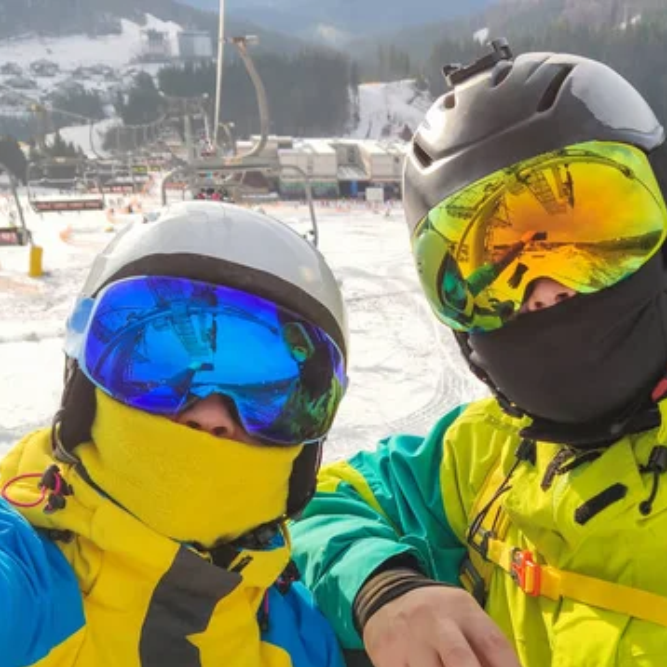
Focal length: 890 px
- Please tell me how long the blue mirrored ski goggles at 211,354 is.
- around 210 millimeters
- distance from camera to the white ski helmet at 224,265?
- around 669 millimeters
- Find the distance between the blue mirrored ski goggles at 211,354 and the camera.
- around 649 millimeters
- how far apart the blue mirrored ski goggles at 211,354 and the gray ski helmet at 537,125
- around 283 millimeters
